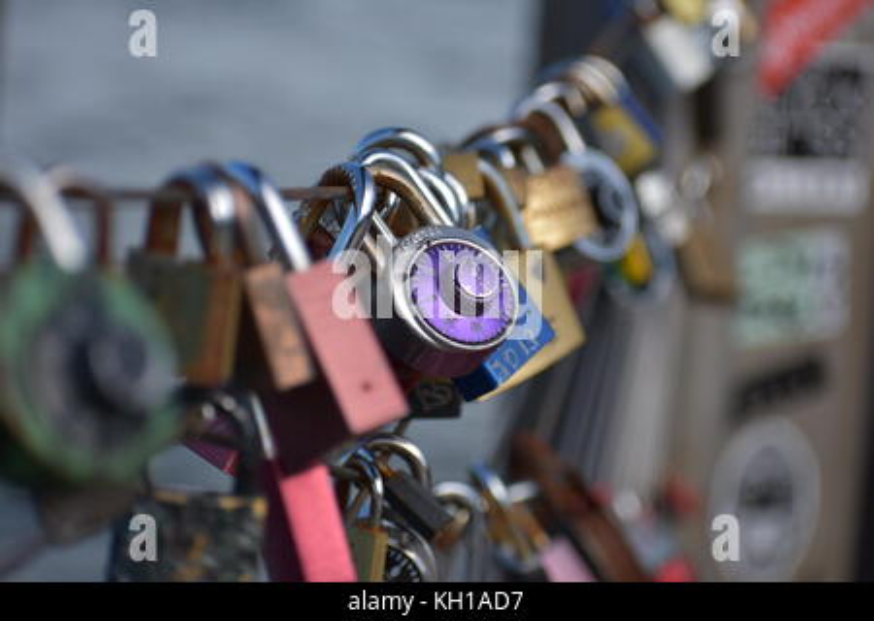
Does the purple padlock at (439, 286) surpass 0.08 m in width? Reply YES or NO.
NO
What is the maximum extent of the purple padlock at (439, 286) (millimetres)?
I'd guess 65 mm.
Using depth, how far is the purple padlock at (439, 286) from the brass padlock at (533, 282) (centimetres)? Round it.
Roughly 9 cm in a straight line.
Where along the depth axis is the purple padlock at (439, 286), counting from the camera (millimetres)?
About 613 mm from the camera.
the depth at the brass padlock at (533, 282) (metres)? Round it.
Estimated at 0.69 m.
